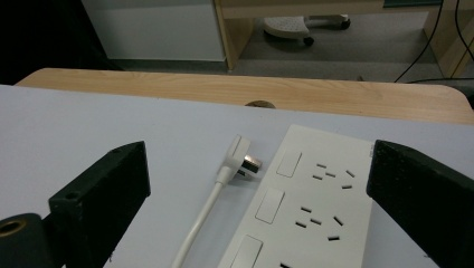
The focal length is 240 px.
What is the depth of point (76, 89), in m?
0.465
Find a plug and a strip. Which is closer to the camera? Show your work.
Plug: at (243, 156), depth ≈ 22.2 cm
Strip: at (313, 206), depth ≈ 18.6 cm
Depths: 18.6 < 22.2
Closer: strip
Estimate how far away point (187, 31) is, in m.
1.445
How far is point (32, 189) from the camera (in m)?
0.276
